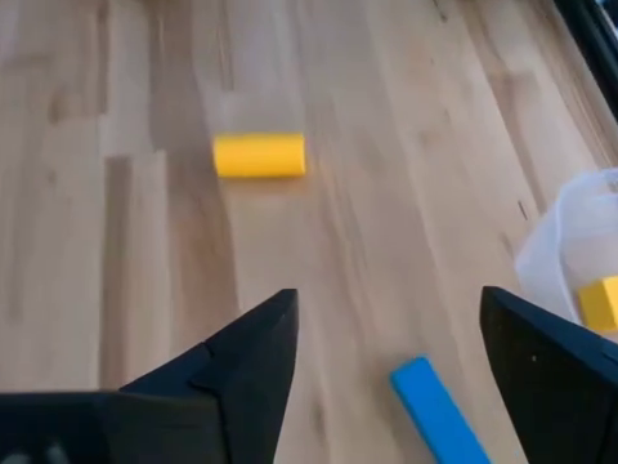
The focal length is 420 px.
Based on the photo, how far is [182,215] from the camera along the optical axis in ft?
1.016

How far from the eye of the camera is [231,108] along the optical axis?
34.4cm

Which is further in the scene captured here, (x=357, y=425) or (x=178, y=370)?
(x=357, y=425)

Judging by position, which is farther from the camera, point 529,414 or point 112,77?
point 112,77

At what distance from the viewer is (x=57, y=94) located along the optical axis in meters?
0.356

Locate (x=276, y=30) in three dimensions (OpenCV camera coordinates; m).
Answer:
(-0.028, -0.179, 0.376)

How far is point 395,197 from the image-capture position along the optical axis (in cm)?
30.8

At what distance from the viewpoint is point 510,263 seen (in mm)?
285

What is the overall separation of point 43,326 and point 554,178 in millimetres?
375

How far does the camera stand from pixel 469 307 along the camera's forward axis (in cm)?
27.5

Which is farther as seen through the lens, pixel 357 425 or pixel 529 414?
pixel 357 425

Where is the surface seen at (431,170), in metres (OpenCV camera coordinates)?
(0.095, -0.047, 0.315)

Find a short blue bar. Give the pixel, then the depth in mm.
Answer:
[437,410], 237 mm

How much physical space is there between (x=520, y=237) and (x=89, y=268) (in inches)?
11.91

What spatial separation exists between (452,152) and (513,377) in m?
0.265

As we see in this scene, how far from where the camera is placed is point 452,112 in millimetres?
335

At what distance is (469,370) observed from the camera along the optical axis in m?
0.259

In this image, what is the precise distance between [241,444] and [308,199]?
0.248m
